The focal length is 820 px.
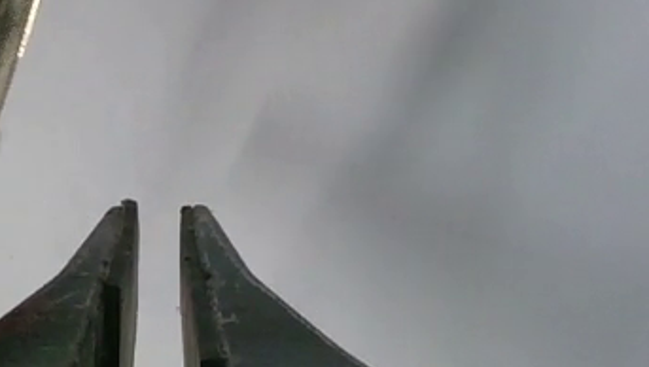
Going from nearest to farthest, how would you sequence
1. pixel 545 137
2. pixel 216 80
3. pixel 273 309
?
1. pixel 273 309
2. pixel 545 137
3. pixel 216 80

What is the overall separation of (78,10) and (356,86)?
0.073 m

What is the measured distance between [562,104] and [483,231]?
3.0 centimetres

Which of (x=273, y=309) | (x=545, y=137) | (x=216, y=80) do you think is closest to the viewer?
(x=273, y=309)

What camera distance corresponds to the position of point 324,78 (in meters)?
0.176

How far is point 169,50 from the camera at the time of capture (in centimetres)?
18.7

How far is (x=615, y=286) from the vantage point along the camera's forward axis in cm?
16.7

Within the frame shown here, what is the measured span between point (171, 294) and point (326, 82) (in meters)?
0.068

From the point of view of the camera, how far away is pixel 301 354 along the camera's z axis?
8.4cm

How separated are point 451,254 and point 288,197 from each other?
0.120 feet

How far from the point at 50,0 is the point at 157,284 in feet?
0.250

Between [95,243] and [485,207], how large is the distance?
0.084 meters

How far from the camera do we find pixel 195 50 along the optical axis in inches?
7.27

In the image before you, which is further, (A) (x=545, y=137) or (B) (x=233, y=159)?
(B) (x=233, y=159)

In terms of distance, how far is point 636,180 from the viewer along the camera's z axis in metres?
0.161

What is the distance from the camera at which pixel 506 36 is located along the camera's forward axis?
0.532 feet

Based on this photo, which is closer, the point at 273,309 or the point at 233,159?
the point at 273,309

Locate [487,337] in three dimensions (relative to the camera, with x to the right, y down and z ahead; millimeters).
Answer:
(32, 31, 178)

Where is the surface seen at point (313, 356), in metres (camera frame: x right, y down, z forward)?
(-0.001, 0.017, 0.085)

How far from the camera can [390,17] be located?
0.552ft

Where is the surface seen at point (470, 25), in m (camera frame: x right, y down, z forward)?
(0.028, -0.031, 0.163)

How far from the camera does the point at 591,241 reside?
6.56 inches
